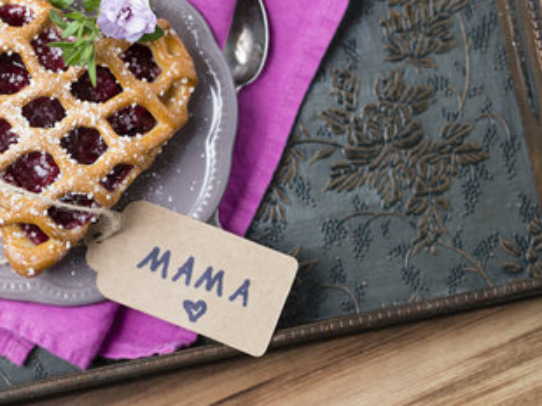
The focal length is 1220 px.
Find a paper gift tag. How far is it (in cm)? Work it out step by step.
Location: (194, 275)
Edges: (90, 244), (280, 307)
Size in pixels = sqrt((280 - 90)^2 + (307 - 244)^2) = 200 px
Real size ≈ 11.7 cm
Distance from the camera = focal length * real size / size in pixels = 1220 * 11.7 / 200 = 71.4 cm
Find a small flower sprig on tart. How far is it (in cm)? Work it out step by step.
Location: (98, 18)
Edges: (51, 18), (156, 18)
Size in pixels = 156 - 51 = 105 px
Real size ≈ 5.8 cm
Distance from the camera = focal length * real size / size in pixels = 1220 * 5.8 / 105 = 67.4 cm
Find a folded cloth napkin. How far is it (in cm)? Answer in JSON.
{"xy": [266, 104], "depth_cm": 74.6}
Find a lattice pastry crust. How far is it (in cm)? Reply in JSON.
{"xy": [49, 114], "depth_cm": 69.8}
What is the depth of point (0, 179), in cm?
68.8
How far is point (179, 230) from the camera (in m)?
0.710
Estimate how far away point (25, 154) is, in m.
0.692
